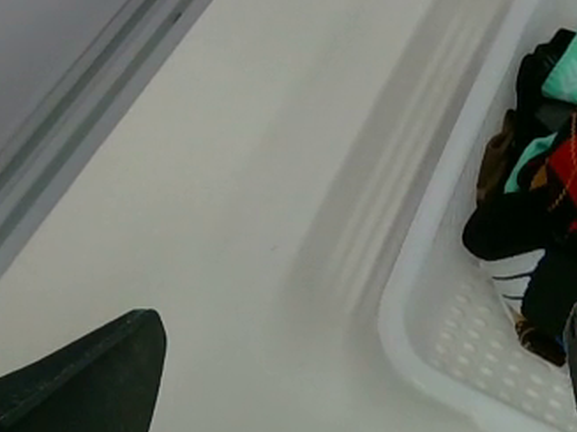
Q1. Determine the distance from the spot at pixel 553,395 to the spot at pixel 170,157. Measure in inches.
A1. 11.5 inches

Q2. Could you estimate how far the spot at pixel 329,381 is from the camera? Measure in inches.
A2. 16.2 inches

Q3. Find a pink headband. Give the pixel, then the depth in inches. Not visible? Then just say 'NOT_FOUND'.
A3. NOT_FOUND

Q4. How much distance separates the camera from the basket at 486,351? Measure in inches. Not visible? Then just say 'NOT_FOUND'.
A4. 16.7 inches

